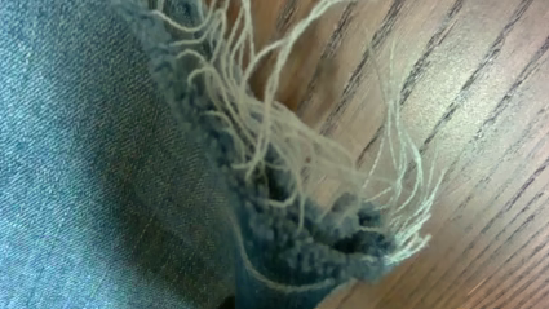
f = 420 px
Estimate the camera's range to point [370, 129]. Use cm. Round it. 10 centimeters.
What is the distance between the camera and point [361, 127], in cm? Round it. 10 centimeters.
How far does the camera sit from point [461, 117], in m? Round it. 0.10 meters.
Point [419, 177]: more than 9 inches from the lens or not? No.
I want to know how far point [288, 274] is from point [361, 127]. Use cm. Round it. 4 centimeters.
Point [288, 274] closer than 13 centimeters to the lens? Yes.
